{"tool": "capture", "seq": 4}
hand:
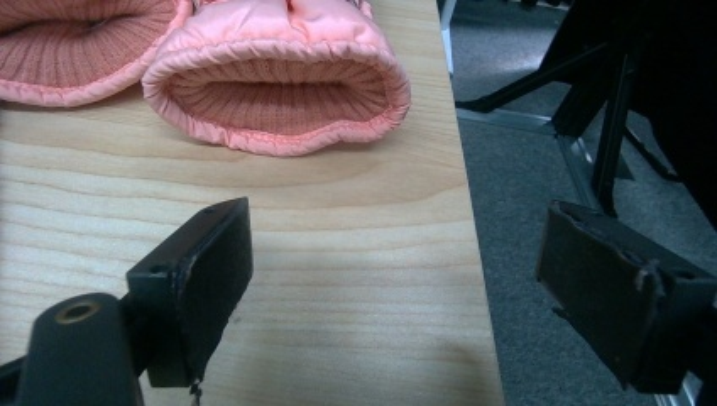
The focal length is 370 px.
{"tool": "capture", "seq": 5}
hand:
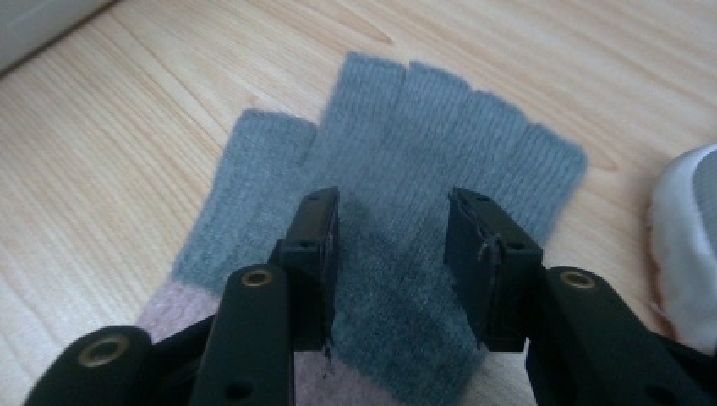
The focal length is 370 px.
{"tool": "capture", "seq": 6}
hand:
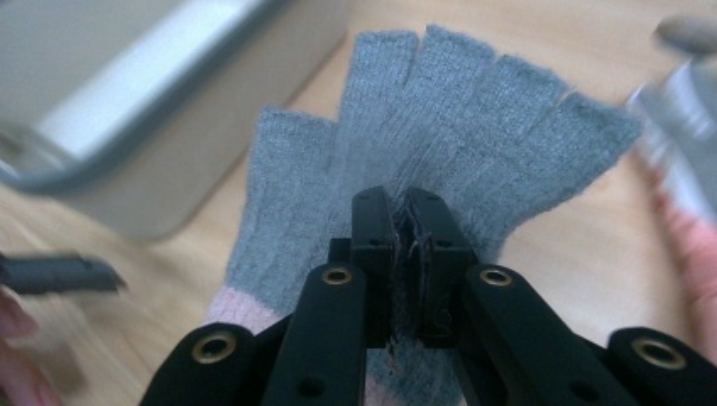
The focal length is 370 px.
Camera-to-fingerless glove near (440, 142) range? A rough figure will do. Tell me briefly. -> Depth: 11 cm.
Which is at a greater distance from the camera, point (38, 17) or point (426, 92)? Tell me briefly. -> Point (38, 17) is further away.
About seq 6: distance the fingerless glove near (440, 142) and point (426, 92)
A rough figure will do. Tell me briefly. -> Somewhere around 2 cm.
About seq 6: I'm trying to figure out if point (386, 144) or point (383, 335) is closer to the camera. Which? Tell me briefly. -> Should be point (383, 335).
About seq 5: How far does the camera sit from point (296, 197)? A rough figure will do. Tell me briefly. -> About 11 cm.
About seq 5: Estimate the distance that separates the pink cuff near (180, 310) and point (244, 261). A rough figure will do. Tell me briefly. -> Roughly 3 cm in a straight line.
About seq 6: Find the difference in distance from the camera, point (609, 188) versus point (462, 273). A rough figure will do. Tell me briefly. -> Something like 15 cm.
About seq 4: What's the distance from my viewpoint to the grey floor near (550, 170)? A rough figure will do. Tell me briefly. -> Its depth is about 111 cm.
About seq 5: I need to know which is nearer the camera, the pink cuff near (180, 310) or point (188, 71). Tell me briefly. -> The pink cuff near (180, 310) sits closer.
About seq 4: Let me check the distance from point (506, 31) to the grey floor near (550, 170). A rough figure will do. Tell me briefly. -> approx 88 cm
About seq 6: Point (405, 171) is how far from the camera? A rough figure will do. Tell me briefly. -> About 11 cm.
